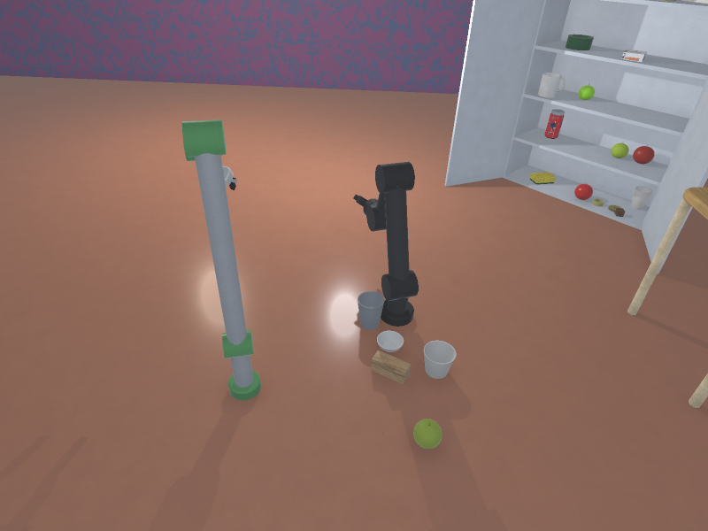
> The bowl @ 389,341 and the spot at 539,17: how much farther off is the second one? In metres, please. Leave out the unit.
0.59
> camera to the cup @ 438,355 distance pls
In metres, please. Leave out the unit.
1.35
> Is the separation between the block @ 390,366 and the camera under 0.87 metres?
No.
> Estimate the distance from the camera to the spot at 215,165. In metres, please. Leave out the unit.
0.88
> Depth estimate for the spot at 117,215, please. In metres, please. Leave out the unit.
2.01
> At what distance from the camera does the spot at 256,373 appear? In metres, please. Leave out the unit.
1.26
